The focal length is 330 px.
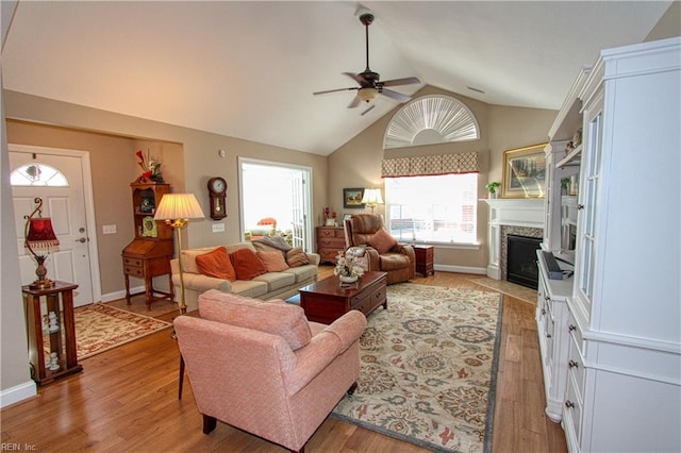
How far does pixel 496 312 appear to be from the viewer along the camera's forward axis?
419cm

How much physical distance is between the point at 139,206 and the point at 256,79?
8.69 feet

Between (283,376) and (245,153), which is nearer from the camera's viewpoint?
(283,376)

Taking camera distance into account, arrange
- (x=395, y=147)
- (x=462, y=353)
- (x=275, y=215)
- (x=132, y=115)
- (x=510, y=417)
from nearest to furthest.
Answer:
(x=510, y=417), (x=462, y=353), (x=132, y=115), (x=395, y=147), (x=275, y=215)

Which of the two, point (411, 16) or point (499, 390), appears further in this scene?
point (411, 16)

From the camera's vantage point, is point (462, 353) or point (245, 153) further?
point (245, 153)

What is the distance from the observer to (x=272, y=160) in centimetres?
600

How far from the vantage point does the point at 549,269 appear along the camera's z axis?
261cm

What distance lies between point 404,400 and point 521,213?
3919mm

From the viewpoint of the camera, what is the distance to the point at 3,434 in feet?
7.02

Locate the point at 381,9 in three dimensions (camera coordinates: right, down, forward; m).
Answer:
(0.42, -2.24, 3.40)

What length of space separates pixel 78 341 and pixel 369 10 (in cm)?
472

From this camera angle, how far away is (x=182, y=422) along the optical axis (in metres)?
2.22

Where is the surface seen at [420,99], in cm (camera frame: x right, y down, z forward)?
(156, -248, 642)

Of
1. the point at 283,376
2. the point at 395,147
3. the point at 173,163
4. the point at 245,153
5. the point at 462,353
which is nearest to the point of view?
the point at 283,376

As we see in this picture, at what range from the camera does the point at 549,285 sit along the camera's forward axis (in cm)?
240

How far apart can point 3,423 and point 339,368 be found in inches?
91.0

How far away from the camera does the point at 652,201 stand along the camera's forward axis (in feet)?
4.51

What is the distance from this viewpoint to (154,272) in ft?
15.2

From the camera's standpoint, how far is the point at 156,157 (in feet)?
15.8

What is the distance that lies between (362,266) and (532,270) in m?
2.94

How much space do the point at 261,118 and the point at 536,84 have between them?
12.3 ft

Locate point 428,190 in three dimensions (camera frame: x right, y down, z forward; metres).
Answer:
(1.78, -0.72, 6.67)
